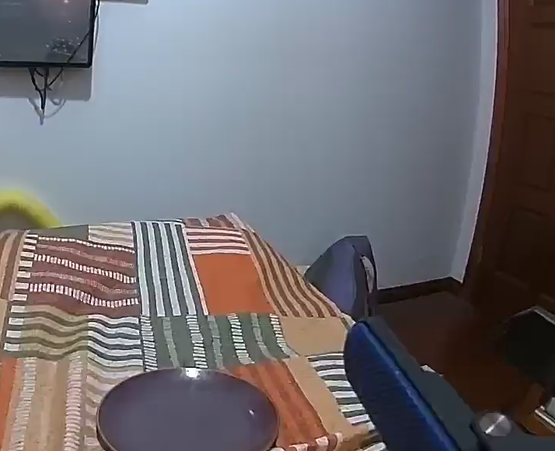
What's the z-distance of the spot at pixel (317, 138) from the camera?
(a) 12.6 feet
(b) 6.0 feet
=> b
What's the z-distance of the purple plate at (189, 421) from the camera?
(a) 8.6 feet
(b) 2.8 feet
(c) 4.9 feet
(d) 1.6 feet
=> d
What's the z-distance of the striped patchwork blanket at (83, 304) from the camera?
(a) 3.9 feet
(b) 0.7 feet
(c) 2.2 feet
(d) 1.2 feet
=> c
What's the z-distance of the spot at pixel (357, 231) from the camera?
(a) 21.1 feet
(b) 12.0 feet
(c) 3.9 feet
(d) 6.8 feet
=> d
